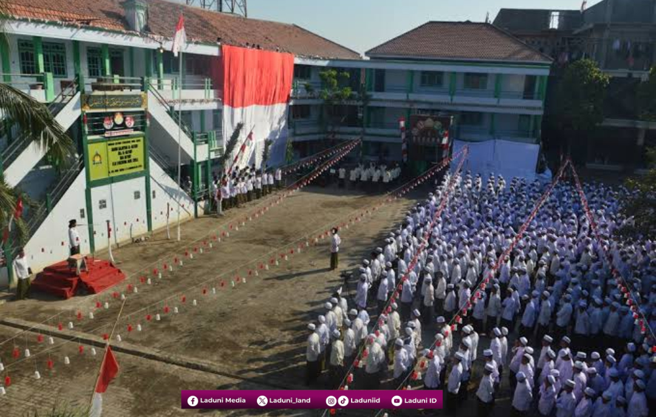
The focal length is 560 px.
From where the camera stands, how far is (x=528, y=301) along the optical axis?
41.3 feet

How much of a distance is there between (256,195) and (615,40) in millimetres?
24436

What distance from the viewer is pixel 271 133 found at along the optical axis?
29125 millimetres

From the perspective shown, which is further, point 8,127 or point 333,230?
point 333,230

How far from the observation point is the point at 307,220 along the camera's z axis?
2220 centimetres

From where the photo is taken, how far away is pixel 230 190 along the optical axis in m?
23.2

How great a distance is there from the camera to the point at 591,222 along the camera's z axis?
17.5 m

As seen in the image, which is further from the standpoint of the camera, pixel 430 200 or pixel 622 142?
pixel 622 142

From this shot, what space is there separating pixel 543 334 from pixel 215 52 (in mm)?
17952

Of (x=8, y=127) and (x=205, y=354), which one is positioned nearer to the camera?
(x=8, y=127)

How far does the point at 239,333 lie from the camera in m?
12.5

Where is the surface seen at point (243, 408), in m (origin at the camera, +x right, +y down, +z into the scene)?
(-1.49, 3.50, 9.82)

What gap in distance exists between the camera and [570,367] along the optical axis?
9.65 meters

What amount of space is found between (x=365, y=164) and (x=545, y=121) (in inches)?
553

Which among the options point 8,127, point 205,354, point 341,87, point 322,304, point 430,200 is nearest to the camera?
point 8,127

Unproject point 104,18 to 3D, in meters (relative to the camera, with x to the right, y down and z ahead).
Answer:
(-8.43, -7.18, 21.16)

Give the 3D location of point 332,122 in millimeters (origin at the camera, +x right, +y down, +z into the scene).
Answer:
(271, -5135, 33344)

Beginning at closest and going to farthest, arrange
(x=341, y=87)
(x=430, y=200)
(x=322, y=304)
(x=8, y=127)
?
(x=8, y=127) → (x=322, y=304) → (x=430, y=200) → (x=341, y=87)

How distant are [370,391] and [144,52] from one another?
17178mm

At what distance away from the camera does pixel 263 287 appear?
15.2 metres

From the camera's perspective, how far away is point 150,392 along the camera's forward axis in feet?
33.4

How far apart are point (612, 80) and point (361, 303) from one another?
1129 inches

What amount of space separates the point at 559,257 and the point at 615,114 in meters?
22.1
